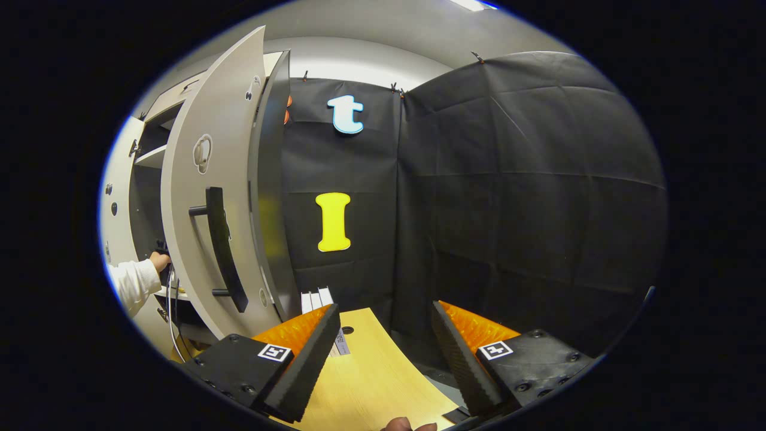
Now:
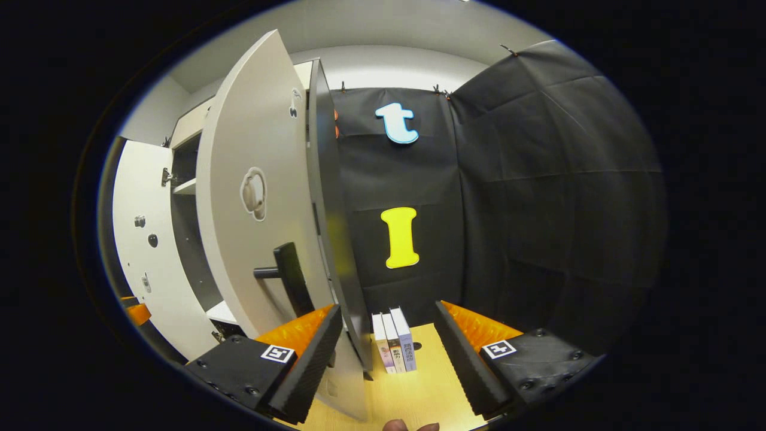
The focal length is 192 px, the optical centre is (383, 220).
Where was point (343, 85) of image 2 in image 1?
[306, 74]
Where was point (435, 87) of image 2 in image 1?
[393, 85]
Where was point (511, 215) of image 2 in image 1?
[441, 207]
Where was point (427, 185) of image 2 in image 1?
[364, 174]
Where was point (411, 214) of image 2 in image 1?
[345, 200]
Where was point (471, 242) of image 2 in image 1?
[402, 232]
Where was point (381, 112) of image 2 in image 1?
[333, 103]
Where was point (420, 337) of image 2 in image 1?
[352, 322]
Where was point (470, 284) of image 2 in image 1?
[401, 271]
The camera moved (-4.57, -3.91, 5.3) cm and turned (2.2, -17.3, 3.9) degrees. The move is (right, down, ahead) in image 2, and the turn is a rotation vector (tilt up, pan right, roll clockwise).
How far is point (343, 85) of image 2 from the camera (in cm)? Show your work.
In image 1: (306, 74)
Lens distortion: too large to triangulate
Depth by eye ~ 88.2 cm
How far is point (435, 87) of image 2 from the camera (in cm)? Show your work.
In image 1: (393, 85)
Lens distortion: too large to triangulate
Depth by eye ~ 99.6 cm
